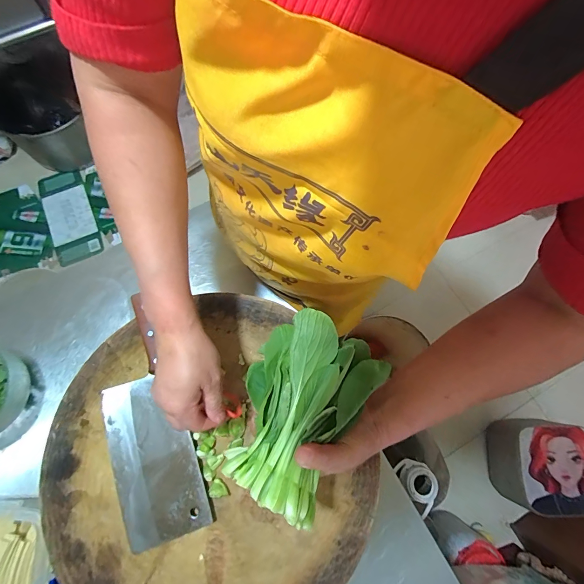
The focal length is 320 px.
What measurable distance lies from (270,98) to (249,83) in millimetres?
14

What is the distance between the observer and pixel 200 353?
309mm

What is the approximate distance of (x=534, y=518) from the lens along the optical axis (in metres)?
1.163

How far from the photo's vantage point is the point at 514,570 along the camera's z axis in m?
0.814

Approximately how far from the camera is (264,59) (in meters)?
0.161

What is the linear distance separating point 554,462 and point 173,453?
1.180 m

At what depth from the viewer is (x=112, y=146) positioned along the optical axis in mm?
269

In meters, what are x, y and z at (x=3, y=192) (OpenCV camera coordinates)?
(-1.348, -0.464, 1.502)

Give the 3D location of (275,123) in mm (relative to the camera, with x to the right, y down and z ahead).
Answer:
(-9, -99, 189)

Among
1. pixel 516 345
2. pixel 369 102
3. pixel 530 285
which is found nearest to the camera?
pixel 369 102

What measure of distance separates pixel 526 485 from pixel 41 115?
2.273 m

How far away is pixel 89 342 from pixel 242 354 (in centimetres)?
29.4

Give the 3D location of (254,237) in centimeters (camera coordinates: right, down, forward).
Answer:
(-4.1, -5.9, 34.9)

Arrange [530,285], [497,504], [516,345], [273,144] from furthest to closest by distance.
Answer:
[497,504] → [530,285] → [516,345] → [273,144]

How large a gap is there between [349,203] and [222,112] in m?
0.097

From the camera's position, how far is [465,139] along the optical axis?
15.7cm

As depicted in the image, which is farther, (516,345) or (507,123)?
(516,345)

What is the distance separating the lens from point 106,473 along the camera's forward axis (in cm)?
39.7

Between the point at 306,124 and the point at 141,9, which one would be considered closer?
the point at 306,124

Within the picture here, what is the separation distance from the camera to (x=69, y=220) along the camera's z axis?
1476 millimetres

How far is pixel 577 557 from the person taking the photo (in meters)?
1.004

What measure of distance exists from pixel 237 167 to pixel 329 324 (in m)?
0.165

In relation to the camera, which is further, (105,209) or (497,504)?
(105,209)
